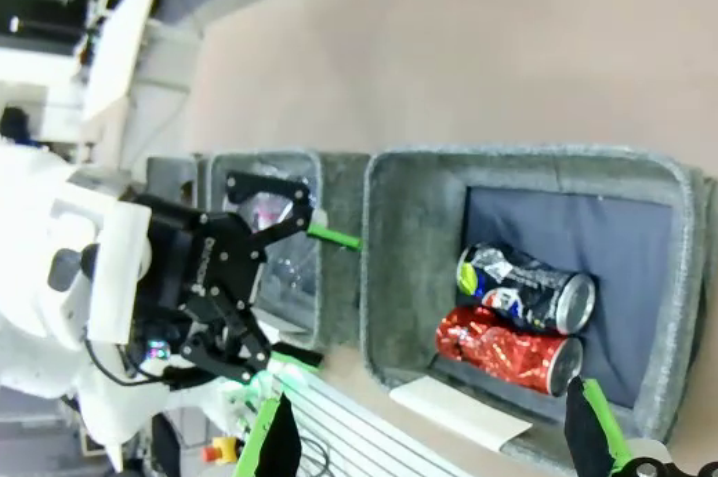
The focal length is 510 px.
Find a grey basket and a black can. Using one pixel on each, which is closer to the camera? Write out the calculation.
Grey basket: pixel (414, 188), depth ≈ 48.4 cm
Black can: pixel (543, 298), depth ≈ 39.5 cm
Compare the depths: 39.5 < 48.4
Closer: black can
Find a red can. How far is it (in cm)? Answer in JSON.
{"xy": [540, 363], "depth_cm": 38.9}
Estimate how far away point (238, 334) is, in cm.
33.7
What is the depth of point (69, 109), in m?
3.971
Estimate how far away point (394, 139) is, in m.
0.580
